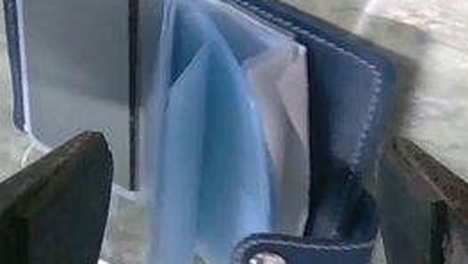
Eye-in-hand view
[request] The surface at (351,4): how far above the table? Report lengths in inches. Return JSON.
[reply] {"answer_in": 0}
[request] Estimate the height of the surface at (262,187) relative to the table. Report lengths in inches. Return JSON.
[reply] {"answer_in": 1}
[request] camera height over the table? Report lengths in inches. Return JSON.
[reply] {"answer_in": 7}
